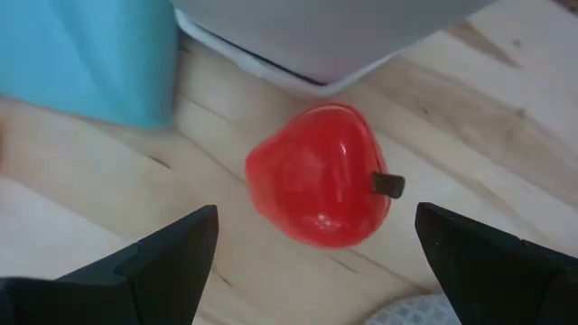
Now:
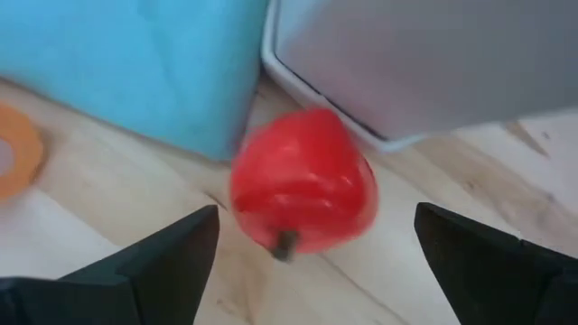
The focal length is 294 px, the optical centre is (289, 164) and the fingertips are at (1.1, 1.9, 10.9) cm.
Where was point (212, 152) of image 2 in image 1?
[144, 123]
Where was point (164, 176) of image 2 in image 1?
[111, 148]
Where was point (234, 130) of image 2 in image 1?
[162, 100]
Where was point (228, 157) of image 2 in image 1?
[159, 122]
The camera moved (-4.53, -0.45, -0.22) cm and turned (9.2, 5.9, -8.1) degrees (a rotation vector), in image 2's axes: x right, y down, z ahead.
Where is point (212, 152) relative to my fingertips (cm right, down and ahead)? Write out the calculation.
Same point in image 1: (144, 123)
Lens distortion: small
Corrected for the turn = (144, 123) rotated by (-9.2, -5.9, 8.1) degrees = (111, 146)
Disparity in x = 111 - 212 = -101 px
Pixels from centre = 111 - 289 = -178 px
Depth = (focal length * move right - pixels from centre * move ahead) / disparity = (294 * (-4.53) - (-178) * (-0.22)) / (-101) = (-1331.82 - 39.16) / (-101) = -1370.98 / (-101) = 13.6 cm
Right of the camera = (x - centre x) * depth / focal length = (212 - 289) * 13.6 / 294 = -3.6 cm
Down from the camera = (y - centre y) * depth / focal length = (152 - 164) * 13.6 / 294 = -0.6 cm
Offset = (right, down, depth) - fingertips = (-3.6, -0.6, 13.6) - (1.1, 1.9, 10.9) = (-4.7, -2.5, 2.7) cm
Between the fingers? no
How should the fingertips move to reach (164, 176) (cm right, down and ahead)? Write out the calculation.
Same point in image 1: (111, 148)
Lens distortion: small
Corrected for the turn = (111, 148) rotated by (-9.2, -5.9, 8.1) degrees = (68, 167)
Disparity in x = 68 - 164 = -96 px
Pixels from centre = 68 - 289 = -221 px
Depth = (focal length * move right - pixels from centre * move ahead) / disparity = (294 * (-4.53) - (-221) * (-0.22)) / (-96) = (-1331.82 - 48.62) / (-96) = -1380.44 / (-96) = 14.4 cm
Right of the camera = (x - centre x) * depth / focal length = (164 - 289) * 14.4 / 294 = -6.1 cm
Down from the camera = (y - centre y) * depth / focal length = (176 - 164) * 14.4 / 294 = 0.6 cm
Offset = (right, down, depth) - fingertips = (-6.1, 0.6, 14.4) - (1.1, 1.9, 10.9) = (-7.2, -1.3, 3.5) cm
Between the fingers? no
